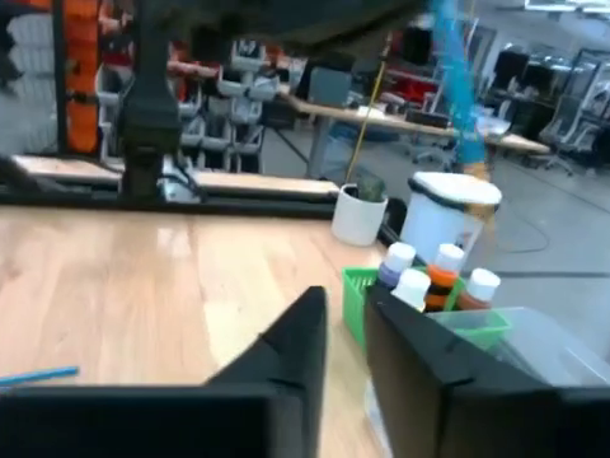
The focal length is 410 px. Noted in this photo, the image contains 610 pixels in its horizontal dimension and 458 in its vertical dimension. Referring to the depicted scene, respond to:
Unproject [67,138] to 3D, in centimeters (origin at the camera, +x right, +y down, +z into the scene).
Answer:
(-138.7, -53.1, 238.0)

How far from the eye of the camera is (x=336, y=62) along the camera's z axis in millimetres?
2151

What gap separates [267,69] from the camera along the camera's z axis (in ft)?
6.947

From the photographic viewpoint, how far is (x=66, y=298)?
1.291 feet

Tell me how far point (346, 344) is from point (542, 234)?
360.6 cm

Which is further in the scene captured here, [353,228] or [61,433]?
[353,228]

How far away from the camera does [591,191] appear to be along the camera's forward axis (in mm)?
5124

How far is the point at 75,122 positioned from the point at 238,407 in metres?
2.742

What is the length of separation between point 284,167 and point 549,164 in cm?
431.1

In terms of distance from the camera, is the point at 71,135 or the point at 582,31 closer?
the point at 71,135

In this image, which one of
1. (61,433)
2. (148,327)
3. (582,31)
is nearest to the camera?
(61,433)

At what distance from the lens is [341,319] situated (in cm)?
45.7

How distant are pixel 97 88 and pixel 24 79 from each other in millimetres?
734

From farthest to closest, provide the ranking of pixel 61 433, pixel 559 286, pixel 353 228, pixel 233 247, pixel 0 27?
pixel 0 27
pixel 559 286
pixel 353 228
pixel 233 247
pixel 61 433

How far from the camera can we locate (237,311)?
0.432 m

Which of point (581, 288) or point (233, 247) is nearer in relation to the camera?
point (233, 247)

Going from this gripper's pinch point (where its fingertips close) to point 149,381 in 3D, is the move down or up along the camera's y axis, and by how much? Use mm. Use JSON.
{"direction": "down", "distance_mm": 104}

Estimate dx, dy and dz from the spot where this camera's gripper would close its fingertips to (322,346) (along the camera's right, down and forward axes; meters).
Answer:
(-0.007, 0.003, -0.034)

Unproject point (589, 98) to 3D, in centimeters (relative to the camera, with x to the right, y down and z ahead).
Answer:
(359.4, -165.0, 516.5)

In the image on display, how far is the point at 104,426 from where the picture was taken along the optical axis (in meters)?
0.035

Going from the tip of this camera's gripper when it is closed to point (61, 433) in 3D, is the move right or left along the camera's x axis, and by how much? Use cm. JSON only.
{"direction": "left", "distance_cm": 3.2}

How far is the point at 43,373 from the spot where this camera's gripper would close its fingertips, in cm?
31.0

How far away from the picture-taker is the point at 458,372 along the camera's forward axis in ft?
0.203

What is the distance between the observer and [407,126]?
238.8 cm

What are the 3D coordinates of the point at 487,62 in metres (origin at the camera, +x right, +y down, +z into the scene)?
(2.318, -2.111, 5.206)

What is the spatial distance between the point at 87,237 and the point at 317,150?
7.359 ft

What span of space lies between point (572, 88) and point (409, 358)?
636.3cm
